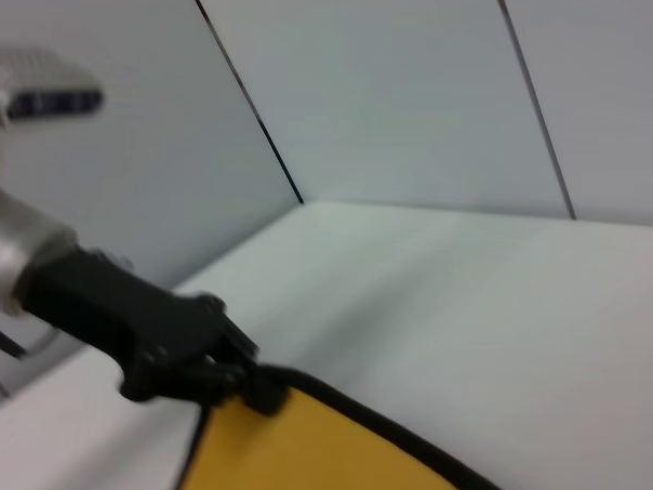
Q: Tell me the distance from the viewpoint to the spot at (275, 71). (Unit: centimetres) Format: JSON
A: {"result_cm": 73.3}
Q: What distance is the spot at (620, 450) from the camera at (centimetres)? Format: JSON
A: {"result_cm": 30.6}
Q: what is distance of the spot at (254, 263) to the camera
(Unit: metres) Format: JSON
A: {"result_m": 0.724}
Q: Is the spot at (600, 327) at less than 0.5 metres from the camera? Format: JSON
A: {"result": true}
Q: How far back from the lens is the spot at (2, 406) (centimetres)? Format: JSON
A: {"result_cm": 67.0}
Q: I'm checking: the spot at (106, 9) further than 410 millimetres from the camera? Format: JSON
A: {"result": true}
